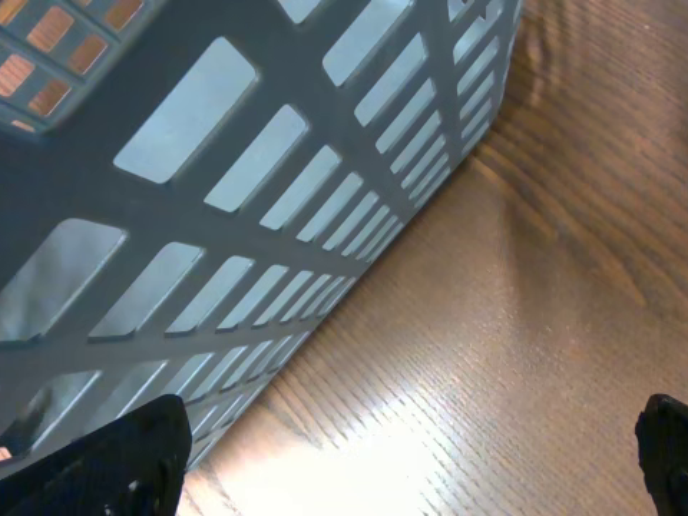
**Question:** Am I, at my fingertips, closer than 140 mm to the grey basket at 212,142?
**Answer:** Yes.

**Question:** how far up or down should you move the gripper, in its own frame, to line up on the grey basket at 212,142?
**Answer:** Up 55 mm.

